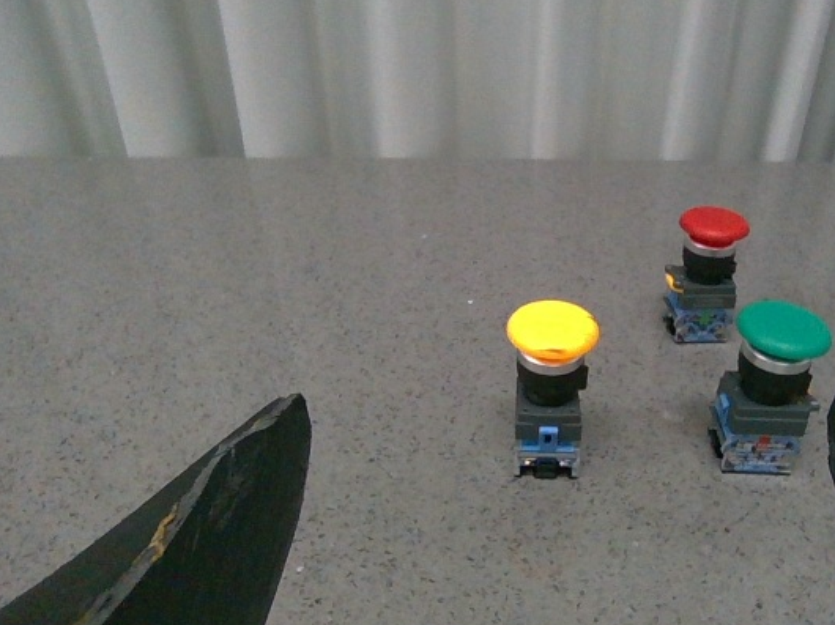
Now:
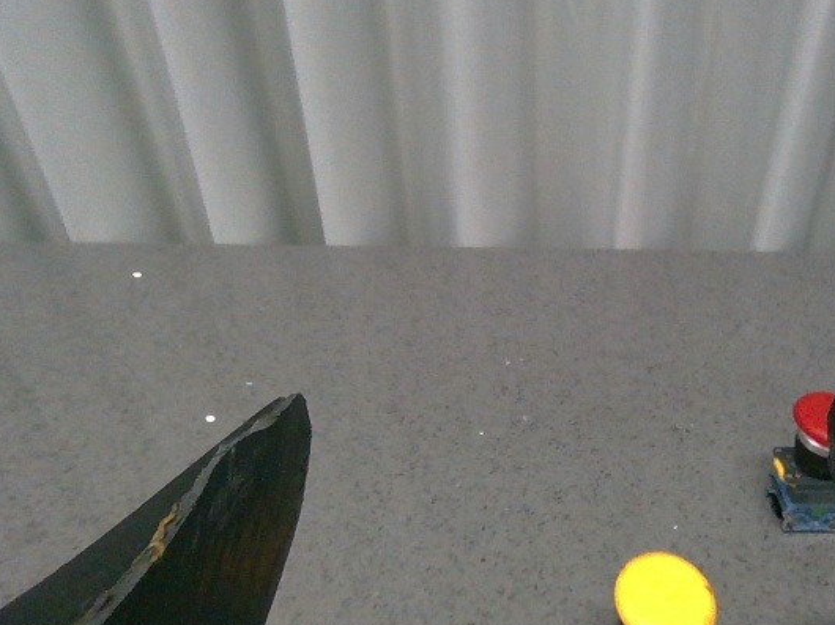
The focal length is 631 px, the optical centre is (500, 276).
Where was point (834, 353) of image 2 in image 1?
hidden
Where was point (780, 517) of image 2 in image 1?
[673, 331]
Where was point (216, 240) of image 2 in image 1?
[130, 152]
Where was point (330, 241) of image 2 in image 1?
[250, 154]
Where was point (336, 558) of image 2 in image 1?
[247, 375]
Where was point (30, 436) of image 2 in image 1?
out of view
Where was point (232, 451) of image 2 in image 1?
on the gripper
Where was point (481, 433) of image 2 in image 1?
[395, 285]
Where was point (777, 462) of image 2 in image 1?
[668, 276]
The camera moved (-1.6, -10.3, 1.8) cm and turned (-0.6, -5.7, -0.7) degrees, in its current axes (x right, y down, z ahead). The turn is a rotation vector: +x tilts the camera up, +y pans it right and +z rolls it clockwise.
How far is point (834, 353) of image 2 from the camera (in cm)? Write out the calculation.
Same point in image 1: hidden, so can't triangulate
Depth ≈ 48.2 cm
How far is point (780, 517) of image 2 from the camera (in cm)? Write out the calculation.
Same point in image 1: (673, 331)
Lens distortion: small
Without the rotation = (673, 331) rotated by (0.6, 5.7, 0.7) degrees = (742, 329)
Parallax in y = 329 - 517 = -188 px
Pixels from centre = 329 - 276 = 53 px
Depth = (focal length · move down - pixels from centre · move ahead) / parallax = (631 · (-10.3) - 53 · 1.8) / (-188) = (-6499.3 - 95.4) / (-188) = -6594.7 / (-188) = 35.1 cm
